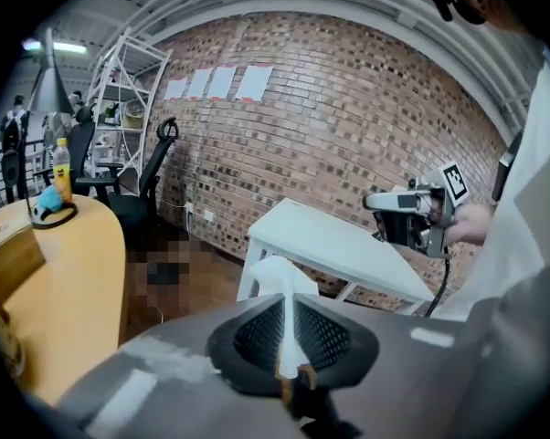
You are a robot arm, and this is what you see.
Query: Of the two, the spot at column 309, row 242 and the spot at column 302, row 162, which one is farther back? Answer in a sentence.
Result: Of the spot at column 309, row 242 and the spot at column 302, row 162, the more remote from the camera is the spot at column 302, row 162.
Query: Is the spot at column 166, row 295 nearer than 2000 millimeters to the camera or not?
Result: yep
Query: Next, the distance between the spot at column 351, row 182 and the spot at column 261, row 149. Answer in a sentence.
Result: A string stretched from the spot at column 351, row 182 to the spot at column 261, row 149 would measure 656 millimeters.
